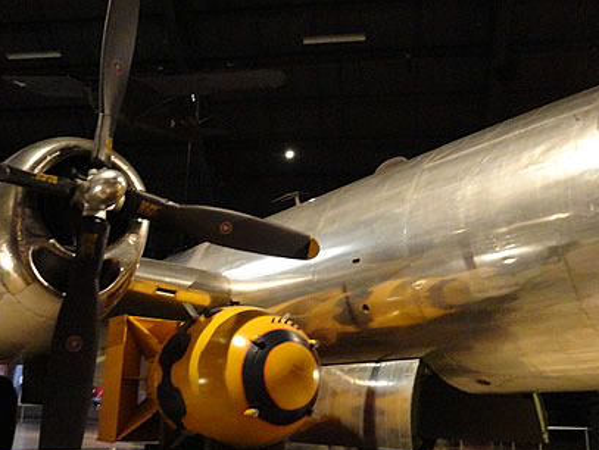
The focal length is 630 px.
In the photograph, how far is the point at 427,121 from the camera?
19041 millimetres

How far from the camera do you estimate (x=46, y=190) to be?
5.25 metres

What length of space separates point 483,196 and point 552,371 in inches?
60.0

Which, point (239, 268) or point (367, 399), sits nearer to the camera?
point (367, 399)

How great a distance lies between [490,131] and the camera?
5927 mm

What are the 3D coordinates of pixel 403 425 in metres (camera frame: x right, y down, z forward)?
(0.87, 1.68, 5.30)

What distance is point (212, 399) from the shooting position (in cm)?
474

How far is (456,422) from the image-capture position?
269 inches

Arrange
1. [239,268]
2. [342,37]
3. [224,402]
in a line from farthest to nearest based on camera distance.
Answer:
[342,37]
[239,268]
[224,402]

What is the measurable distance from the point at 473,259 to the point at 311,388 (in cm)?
168

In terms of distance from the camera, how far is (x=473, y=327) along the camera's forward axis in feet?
17.5

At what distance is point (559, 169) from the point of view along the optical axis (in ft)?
15.8

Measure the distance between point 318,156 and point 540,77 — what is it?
694 centimetres

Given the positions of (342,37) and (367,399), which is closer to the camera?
(367,399)

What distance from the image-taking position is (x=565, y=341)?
4838 millimetres

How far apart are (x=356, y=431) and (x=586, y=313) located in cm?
222

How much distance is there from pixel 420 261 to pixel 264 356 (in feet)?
5.71

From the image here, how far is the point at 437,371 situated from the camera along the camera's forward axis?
5.87 metres

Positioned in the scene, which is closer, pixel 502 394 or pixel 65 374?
pixel 65 374

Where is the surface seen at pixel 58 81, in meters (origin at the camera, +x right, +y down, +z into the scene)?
(-6.04, -3.58, 15.73)

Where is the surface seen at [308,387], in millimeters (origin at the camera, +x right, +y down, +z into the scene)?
(68, 1274, 4947)

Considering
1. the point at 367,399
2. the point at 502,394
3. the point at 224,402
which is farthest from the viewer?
the point at 502,394

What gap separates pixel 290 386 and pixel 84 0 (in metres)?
14.7
